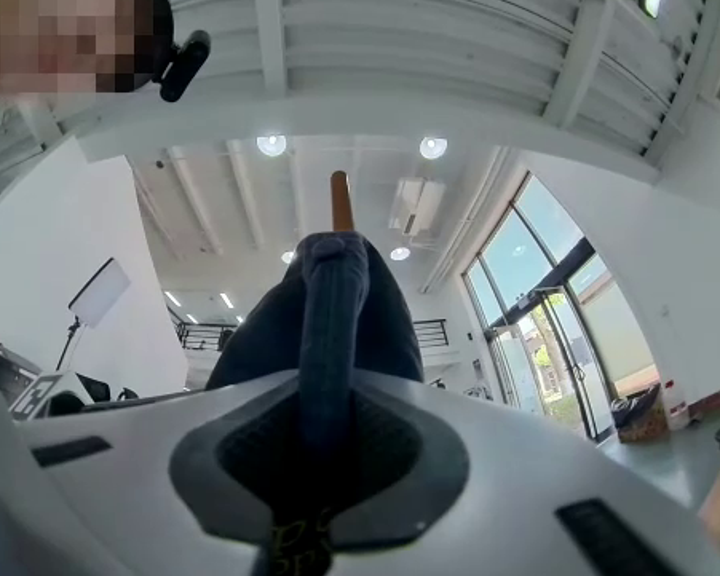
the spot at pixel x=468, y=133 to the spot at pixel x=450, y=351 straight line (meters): 6.2
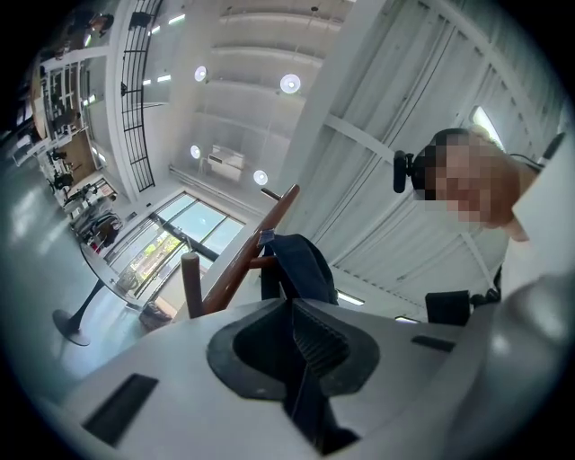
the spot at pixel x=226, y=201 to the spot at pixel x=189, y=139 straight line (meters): 3.3
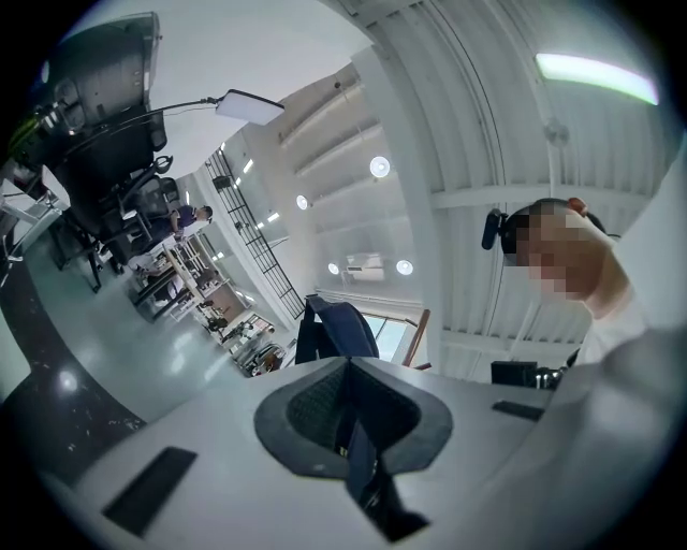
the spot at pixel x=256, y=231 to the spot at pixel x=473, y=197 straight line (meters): 6.8
